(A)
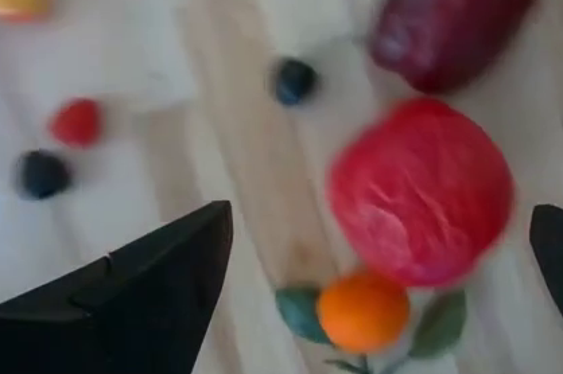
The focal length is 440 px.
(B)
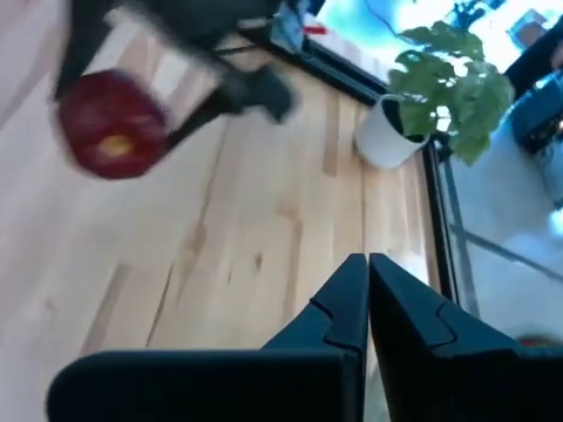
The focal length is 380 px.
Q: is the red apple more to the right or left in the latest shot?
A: left
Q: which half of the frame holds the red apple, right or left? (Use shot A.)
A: right
